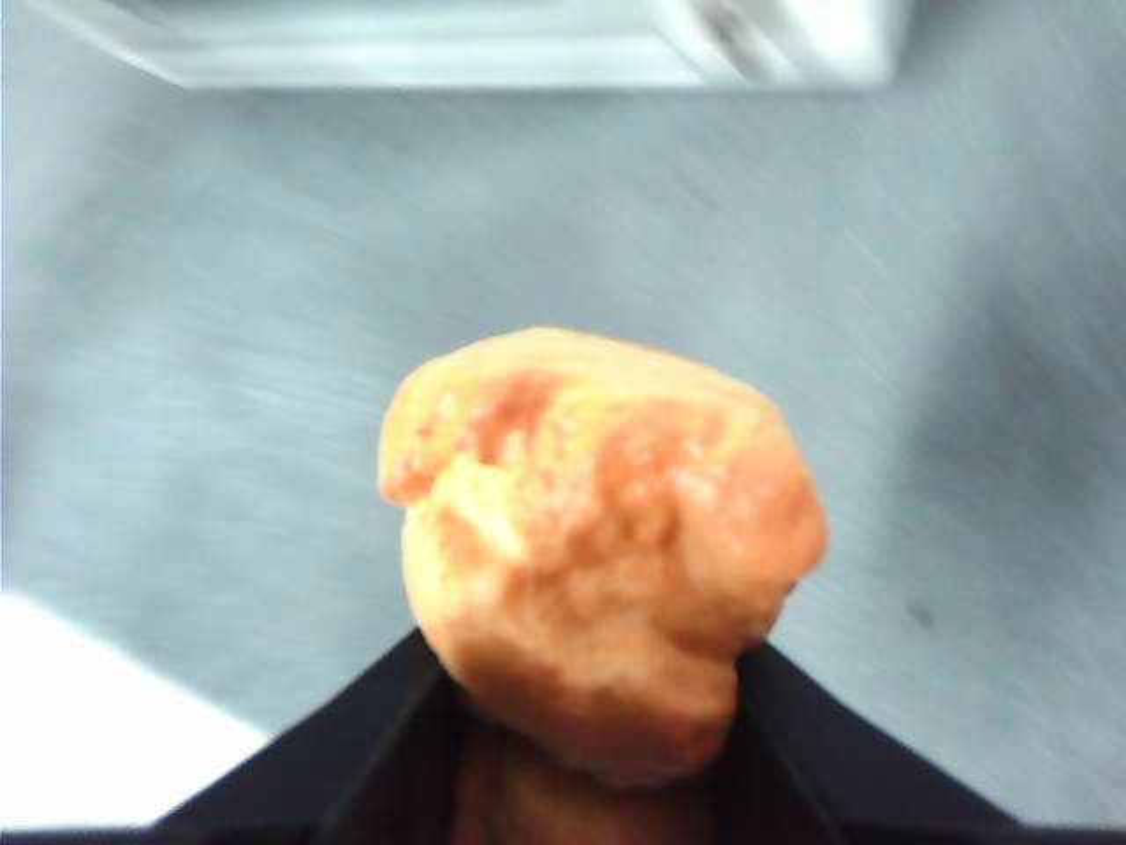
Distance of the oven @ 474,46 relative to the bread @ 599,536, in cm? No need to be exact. It's about 28 centimeters.
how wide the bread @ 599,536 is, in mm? 49 millimeters, roughly.
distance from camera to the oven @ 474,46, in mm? It's about 312 millimeters away.
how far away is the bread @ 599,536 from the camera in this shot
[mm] Around 81 millimeters.
